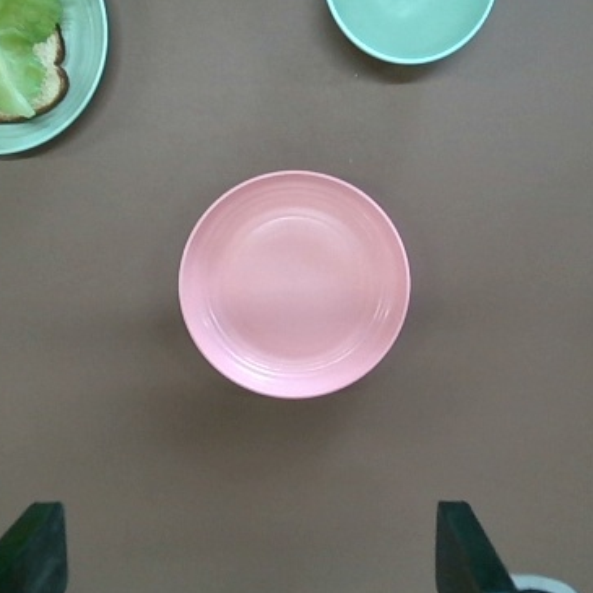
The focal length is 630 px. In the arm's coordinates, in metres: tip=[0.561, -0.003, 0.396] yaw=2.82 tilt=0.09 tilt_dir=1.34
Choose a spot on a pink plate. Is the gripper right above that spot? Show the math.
Pink plate: at (293, 272)
Spot straight below the gripper: (277, 268)
Error right in the image ≈ 0.015 m
Error up in the image ≈ -0.004 m
Image right, in the arm's axes = (cos(yaw), sin(yaw)) = (cos(2.82), sin(2.82)) = (-0.949, 0.316)
Image up, in the arm's axes = (-sin(yaw), cos(yaw)) = (-0.316, -0.949)
Move = error right × image right + error up × image up = 0.015 × (-0.949, 0.316) + (-0.004) × (-0.316, -0.949) = (-0.013, 0.009) m
Goal = tip + move = (0.561, -0.003) + (-0.013, 0.009) = (0.548, 0.006) m
Length of the move = √((-0.013)² + 0.009²) = 0.016 m
Lined up (within 0.02 m)? 0.016 < 0.02, so yes
